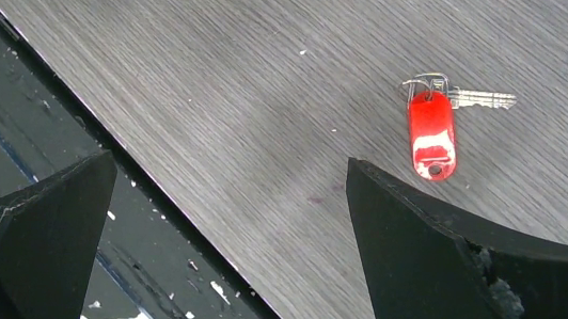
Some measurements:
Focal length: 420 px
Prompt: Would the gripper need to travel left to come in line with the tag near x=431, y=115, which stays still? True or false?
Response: False.

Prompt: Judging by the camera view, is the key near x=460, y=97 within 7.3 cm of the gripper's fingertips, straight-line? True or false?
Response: False.

